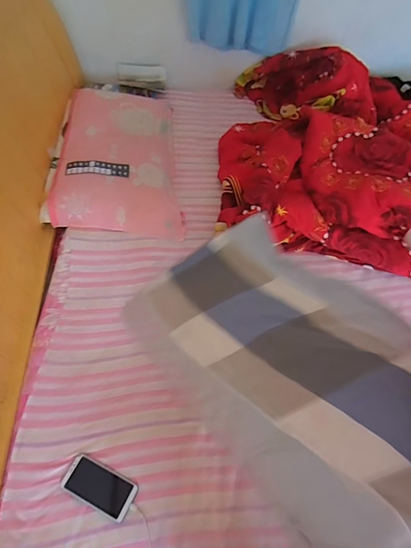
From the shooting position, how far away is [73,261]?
103.6cm

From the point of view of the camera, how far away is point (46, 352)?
90.5cm

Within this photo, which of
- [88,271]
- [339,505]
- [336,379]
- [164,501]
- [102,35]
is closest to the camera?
[339,505]

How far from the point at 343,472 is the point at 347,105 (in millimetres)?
1186

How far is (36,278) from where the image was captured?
98.8 cm

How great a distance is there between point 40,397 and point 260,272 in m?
0.606

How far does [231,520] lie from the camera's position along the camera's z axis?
758mm

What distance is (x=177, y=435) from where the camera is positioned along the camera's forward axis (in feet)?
2.693

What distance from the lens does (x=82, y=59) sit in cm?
144.7

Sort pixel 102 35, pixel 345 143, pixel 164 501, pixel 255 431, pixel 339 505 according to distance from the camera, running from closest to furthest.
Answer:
pixel 339 505 < pixel 255 431 < pixel 164 501 < pixel 345 143 < pixel 102 35

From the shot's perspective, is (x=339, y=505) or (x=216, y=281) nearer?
(x=339, y=505)

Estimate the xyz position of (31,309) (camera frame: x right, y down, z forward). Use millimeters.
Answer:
(-467, 95, 945)

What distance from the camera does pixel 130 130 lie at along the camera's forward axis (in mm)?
1384

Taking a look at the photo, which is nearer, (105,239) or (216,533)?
(216,533)

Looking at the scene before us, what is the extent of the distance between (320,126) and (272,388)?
3.068ft

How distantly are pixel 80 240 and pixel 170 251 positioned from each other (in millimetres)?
281

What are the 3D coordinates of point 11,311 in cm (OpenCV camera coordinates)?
(-48.5, 9.3, 88.1)

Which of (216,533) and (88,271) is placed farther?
(88,271)

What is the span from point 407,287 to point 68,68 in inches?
58.11

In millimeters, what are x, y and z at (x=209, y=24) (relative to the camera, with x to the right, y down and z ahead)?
(16, -939, 1324)

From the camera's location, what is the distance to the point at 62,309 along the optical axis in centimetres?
98.1

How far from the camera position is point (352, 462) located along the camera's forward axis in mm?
428

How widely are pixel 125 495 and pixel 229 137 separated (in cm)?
116.5
